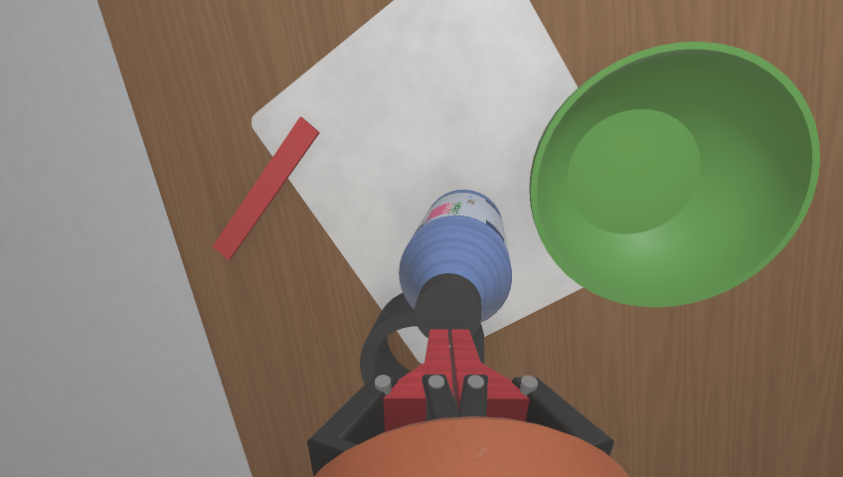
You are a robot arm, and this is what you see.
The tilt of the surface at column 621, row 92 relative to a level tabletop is 46°.
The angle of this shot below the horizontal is 72°.
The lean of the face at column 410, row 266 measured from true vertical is 31°.
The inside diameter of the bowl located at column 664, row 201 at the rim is 5.7 inches.
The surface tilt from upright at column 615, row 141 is 90°.
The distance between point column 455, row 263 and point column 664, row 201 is 7.4 inches.
